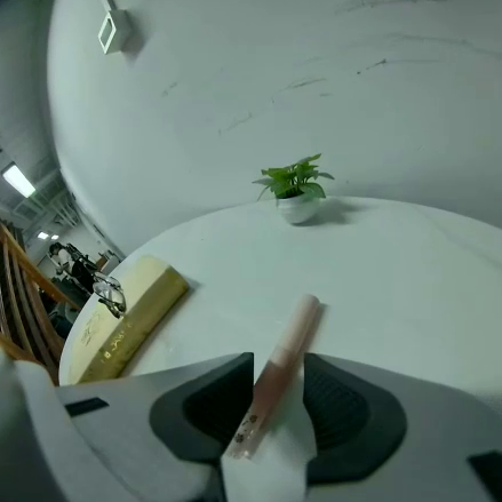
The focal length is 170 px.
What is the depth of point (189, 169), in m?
0.376
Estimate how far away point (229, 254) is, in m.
0.252
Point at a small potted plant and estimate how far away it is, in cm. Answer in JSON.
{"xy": [299, 196], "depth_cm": 20.1}
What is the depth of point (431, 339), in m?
0.089
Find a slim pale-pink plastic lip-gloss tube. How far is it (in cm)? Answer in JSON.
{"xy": [303, 313], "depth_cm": 13.5}
